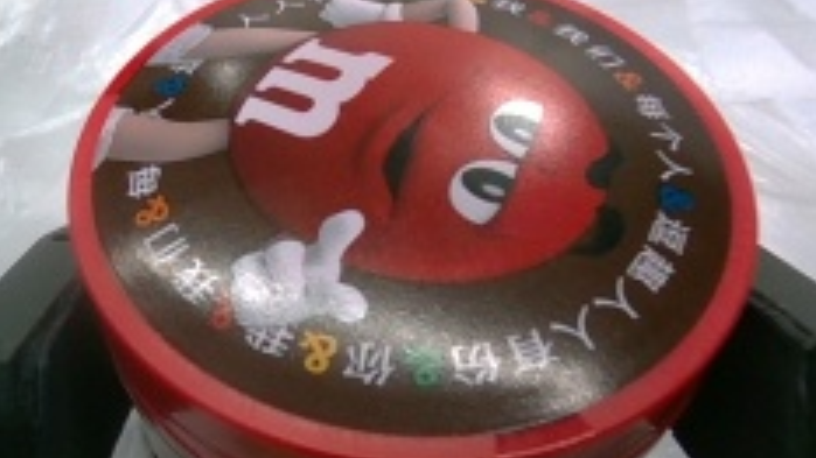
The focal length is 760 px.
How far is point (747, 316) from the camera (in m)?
0.08
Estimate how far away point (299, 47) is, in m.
0.09
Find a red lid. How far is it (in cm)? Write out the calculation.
Position in the image: (411, 197)
Endpoints: (78, 251), (754, 251)
Apparent size = 754 - 78 = 676 px
Actual size: about 6.2 cm
Distance from the camera = focal length * actual size / apparent size = 760 * 6.2 / 676 = 7.0 cm
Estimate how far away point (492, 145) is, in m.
0.08
